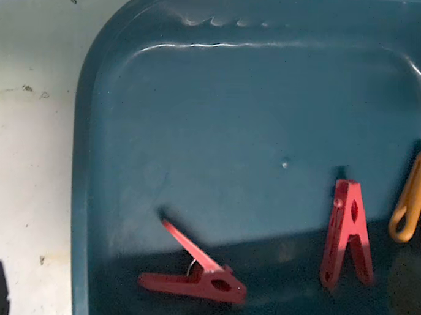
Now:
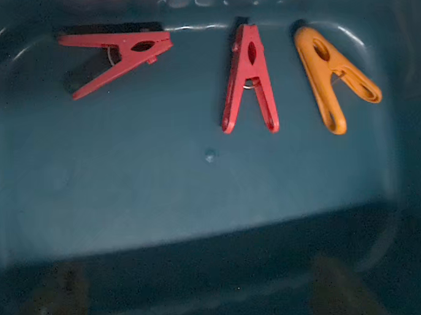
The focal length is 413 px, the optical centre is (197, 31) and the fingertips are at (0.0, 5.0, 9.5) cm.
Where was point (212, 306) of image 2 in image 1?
[284, 300]
